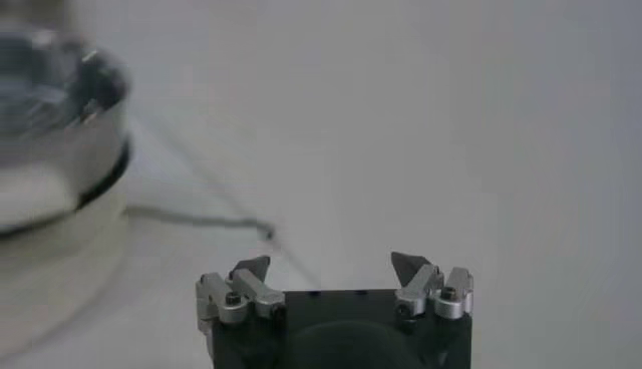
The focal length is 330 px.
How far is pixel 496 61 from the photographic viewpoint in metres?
0.375

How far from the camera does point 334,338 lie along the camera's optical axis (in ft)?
0.430

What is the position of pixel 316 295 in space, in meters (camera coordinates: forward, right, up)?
(0.164, -0.003, -0.052)

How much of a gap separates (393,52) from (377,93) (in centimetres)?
5.1

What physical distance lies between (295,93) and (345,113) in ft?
0.246

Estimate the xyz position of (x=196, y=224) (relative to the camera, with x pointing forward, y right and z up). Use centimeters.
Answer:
(49.6, -19.1, -5.1)

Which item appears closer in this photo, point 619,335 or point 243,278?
point 243,278

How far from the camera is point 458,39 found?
380 millimetres

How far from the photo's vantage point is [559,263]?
38.3 centimetres

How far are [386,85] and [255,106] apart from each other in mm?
185

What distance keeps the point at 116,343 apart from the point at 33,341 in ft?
0.238

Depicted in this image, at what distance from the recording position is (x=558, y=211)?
0.383 meters

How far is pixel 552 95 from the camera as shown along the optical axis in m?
0.367

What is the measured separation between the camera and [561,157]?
0.375 metres

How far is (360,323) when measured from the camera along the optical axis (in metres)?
0.139

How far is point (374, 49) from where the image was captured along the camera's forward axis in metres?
0.406

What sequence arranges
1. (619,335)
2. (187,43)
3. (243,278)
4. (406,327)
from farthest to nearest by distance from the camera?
(187,43)
(619,335)
(243,278)
(406,327)

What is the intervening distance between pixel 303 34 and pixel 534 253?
1.286ft

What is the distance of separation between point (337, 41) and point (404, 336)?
0.374 metres

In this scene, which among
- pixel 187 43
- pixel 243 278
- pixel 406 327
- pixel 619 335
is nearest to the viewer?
pixel 406 327

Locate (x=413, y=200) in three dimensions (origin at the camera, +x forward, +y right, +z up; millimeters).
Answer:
(428, 117, -12)

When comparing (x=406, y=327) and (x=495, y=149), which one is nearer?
(x=406, y=327)

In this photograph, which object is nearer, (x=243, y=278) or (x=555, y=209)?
(x=243, y=278)
